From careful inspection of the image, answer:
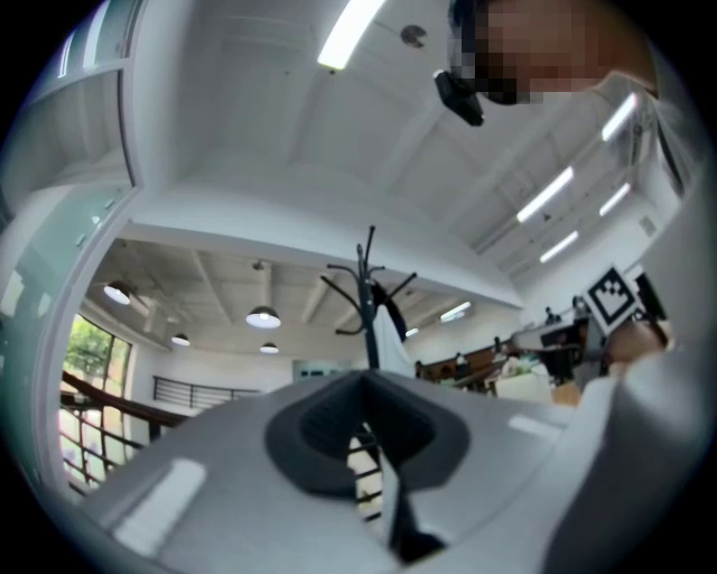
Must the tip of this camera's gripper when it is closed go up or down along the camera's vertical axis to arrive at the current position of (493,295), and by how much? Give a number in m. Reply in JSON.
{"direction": "down", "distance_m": 0.112}

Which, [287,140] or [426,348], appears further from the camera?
[426,348]

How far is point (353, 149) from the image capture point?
1.89m

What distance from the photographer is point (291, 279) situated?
402.3 cm

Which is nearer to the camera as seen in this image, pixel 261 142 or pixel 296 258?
pixel 296 258

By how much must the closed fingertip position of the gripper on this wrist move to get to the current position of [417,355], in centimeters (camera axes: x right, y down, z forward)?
(232.4, 273.3, 621.5)

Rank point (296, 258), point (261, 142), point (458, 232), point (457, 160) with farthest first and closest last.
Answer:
1. point (458, 232)
2. point (457, 160)
3. point (261, 142)
4. point (296, 258)

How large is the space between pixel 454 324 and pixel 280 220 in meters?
6.25

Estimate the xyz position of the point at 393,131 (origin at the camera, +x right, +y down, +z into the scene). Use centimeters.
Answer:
(44.5, -202.0, 170.7)

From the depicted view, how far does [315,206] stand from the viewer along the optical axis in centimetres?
163.2

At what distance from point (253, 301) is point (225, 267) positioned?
145.9 centimetres

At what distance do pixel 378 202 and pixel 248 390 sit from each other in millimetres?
6165

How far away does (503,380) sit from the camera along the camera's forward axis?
0.60 metres

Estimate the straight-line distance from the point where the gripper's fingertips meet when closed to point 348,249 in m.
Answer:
1.46

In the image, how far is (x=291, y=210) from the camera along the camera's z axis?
1.45 m

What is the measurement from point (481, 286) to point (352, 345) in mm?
5351

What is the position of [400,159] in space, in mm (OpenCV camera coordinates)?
(578, -1797, 2012)

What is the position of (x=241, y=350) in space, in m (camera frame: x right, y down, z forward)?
(-3.848, 2.070, 4.656)

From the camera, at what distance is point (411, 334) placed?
6.78 metres

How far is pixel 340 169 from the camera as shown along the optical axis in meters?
2.12

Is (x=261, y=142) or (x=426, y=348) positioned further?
(x=426, y=348)

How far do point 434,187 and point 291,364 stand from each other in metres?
6.38

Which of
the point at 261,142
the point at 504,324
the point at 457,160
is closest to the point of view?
the point at 261,142

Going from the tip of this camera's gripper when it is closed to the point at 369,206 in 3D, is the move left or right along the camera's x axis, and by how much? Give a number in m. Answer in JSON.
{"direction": "right", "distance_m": 0.122}

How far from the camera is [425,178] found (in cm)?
232.7

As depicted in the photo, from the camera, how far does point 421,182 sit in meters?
2.38

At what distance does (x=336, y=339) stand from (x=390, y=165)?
6020 millimetres
